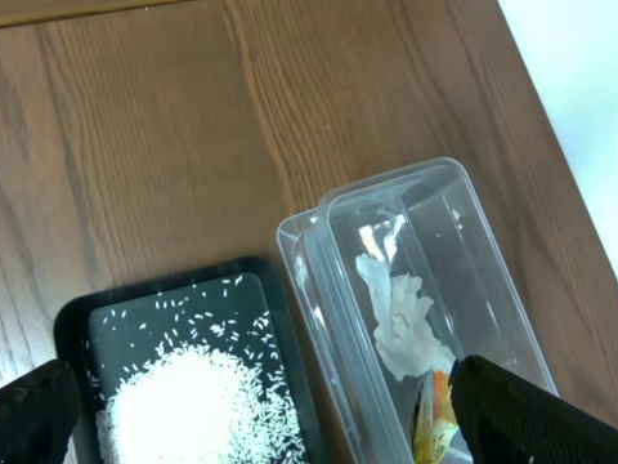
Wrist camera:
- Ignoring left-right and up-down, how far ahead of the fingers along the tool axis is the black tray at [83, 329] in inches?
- About 8 inches.
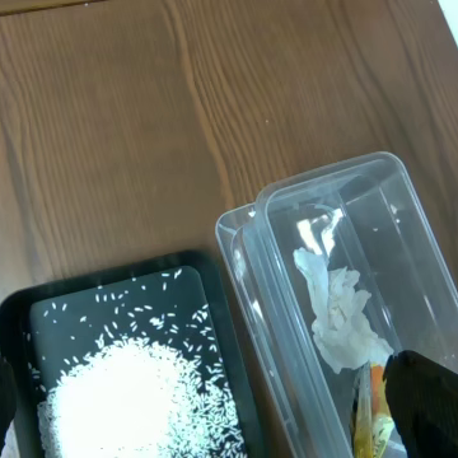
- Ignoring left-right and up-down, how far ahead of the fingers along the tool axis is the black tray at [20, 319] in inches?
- About 9 inches.
